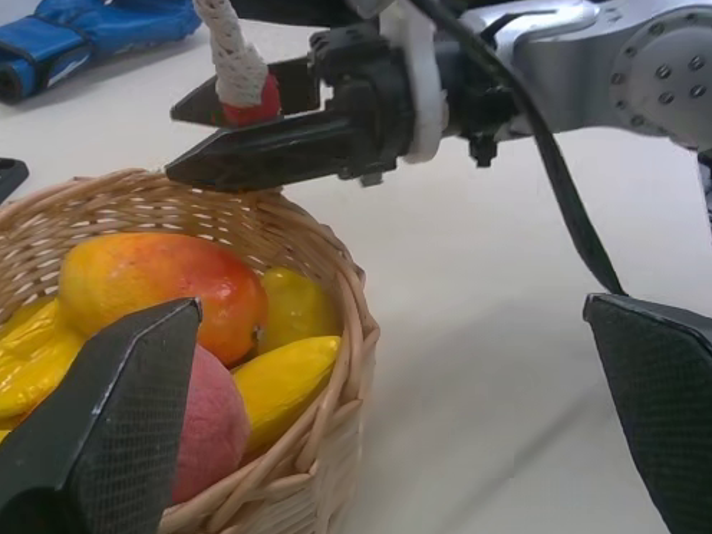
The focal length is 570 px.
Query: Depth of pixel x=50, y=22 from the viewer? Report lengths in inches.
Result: That's 23.5 inches.
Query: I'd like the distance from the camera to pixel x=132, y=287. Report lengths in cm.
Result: It's about 22.8 centimeters away.
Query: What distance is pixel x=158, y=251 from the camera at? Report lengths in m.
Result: Close to 0.239 meters.
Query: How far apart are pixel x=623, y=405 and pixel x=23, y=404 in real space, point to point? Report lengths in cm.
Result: Close to 21.6 centimeters.
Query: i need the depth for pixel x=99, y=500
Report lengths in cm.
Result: Depth: 5.9 centimeters.
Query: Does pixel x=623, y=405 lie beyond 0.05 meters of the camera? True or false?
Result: True.
